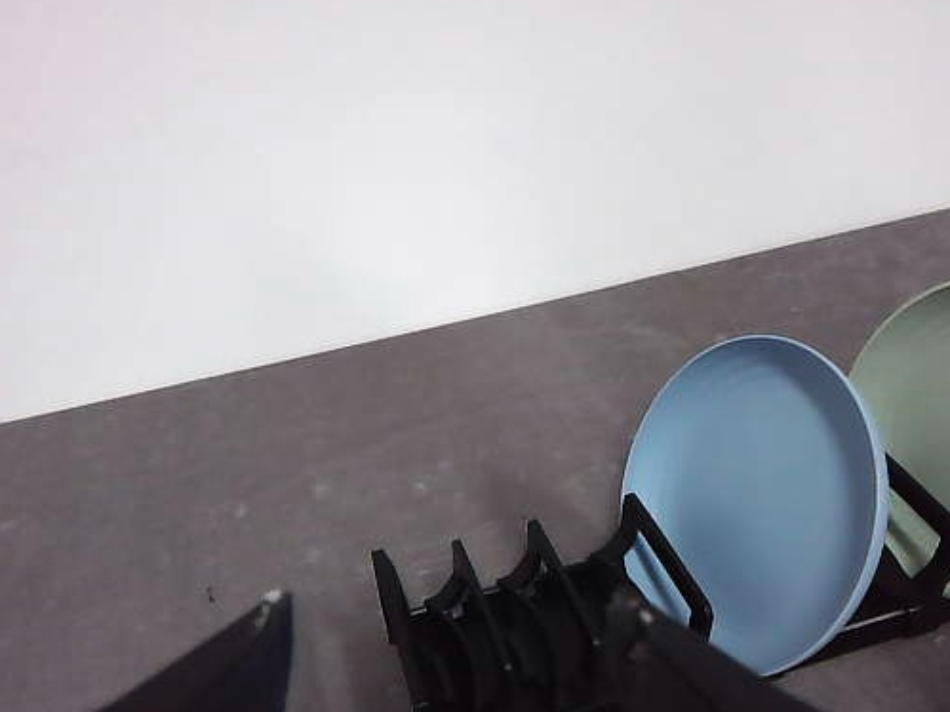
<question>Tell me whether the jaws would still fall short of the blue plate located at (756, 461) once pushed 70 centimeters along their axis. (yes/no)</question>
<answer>no</answer>
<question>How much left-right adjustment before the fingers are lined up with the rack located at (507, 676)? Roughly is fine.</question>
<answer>right 3 centimeters</answer>
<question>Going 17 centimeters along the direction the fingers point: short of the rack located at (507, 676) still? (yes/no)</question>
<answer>yes</answer>
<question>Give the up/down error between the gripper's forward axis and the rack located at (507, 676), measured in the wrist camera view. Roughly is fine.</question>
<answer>down 24 centimeters</answer>
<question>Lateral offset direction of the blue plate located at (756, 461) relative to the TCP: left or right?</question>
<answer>right</answer>
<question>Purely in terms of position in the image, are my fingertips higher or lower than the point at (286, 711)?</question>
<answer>higher</answer>
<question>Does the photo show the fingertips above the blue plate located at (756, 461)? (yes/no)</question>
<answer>no</answer>
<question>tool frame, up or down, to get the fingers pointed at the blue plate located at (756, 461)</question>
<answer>down</answer>
